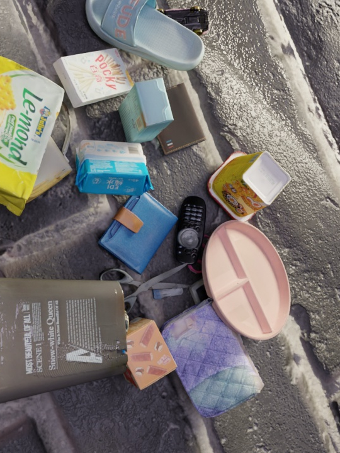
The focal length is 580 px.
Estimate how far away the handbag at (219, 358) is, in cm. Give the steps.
Opposite edges: (185, 310), (234, 407)
Physical size ≈ 19.9 cm
Apparent size = √((234 - 185)² + (407 - 310)²) = 109 px
Depth = focal length · physical size / apparent size = 580 · 19.9 / 109 = 105.9 cm
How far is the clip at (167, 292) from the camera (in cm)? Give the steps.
Opposite edges: (152, 294), (183, 292)
Physical size ≈ 5.8 cm
Apparent size = √((183 - 152)² + (294 - 292)²) = 31 px
Depth = focal length · physical size / apparent size = 580 · 5.8 / 31 = 108.5 cm
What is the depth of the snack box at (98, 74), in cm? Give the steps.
Opposite edges: (61, 84), (125, 65)
Physical size ≈ 11.9 cm
Apparent size = √((125 - 61)² + (84 - 65)²) = 67 px
Depth = focal length · physical size / apparent size = 580 · 11.9 / 67 = 103.0 cm
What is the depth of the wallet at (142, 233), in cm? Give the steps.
Opposite edges: (158, 201), (118, 259)
Physical size ≈ 13.0 cm
Apparent size = √((158 - 118)² + (259 - 201)²) = 70 px
Depth = focal length · physical size / apparent size = 580 · 13.0 / 70 = 107.7 cm
